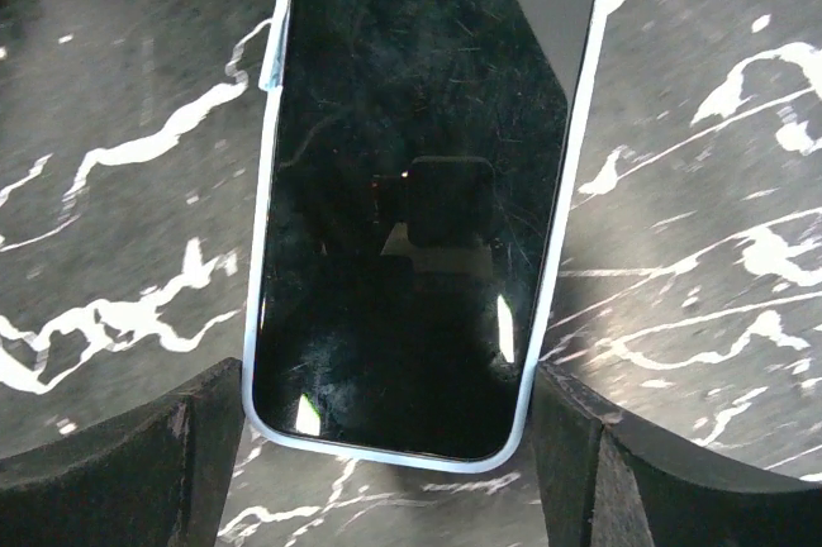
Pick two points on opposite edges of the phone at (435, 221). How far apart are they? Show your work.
Actual span ~ 7.6 cm
Edges: (257, 194), (561, 241)
Span in the image = sqrt((561 - 257)**2 + (241 - 194)**2) = 308 px
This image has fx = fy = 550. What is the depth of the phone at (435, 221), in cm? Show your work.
Depth = focal length * actual span / span in the image = 550 * 7.6 / 308 = 13.6 cm
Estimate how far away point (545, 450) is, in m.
0.122
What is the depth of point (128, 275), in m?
0.162
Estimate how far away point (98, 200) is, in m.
0.159
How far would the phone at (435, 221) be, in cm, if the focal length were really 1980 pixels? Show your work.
Depth = focal length * actual span / span in the image = 1980 * 7.6 / 308 = 48.9 cm
